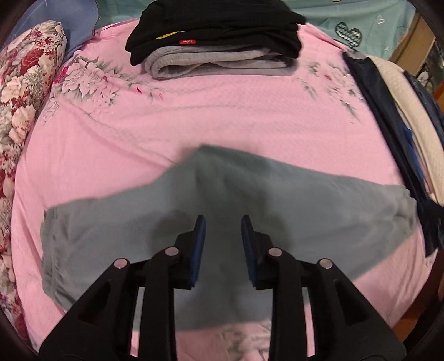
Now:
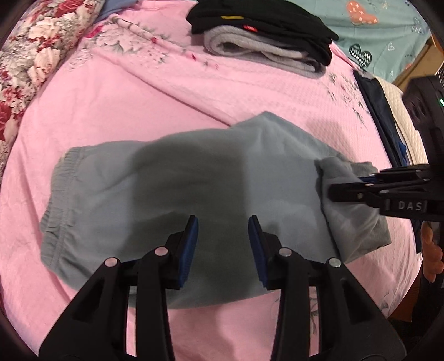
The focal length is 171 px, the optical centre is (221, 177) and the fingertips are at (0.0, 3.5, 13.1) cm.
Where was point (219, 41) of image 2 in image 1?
[157, 67]
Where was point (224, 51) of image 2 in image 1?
[170, 73]
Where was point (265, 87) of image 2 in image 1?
[217, 105]
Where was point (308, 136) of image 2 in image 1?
[261, 161]
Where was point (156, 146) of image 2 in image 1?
[107, 200]
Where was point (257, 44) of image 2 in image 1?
[200, 57]
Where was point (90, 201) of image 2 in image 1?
[66, 251]
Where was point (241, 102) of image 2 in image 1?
[184, 134]
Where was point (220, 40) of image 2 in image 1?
[157, 66]
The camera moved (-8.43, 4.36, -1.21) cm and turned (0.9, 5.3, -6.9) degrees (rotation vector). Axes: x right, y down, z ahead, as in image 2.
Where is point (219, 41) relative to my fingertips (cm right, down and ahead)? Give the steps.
Same point in image 1: (157, 67)
Lens distortion: too large to triangulate
Depth ≈ 19.9 cm
Right of the camera ≈ -0.3 cm
Down from the camera ≈ -20.6 cm
Offset = (right, down, depth) − fingertips = (-0.3, -20.6, 19.9) − (0.0, 3.5, 13.1) = (-0.3, -24.1, 6.8) cm
Between the fingers? no
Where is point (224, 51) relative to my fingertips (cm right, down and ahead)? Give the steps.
Same point in image 1: (170, 73)
Lens distortion: too large to triangulate
Depth ≈ 22.7 cm
Right of the camera ≈ 0.5 cm
Down from the camera ≈ -20.8 cm
Offset = (right, down, depth) − fingertips = (0.5, -20.8, 22.7) − (0.0, 3.5, 13.1) = (0.5, -24.3, 9.6) cm
Between the fingers? no
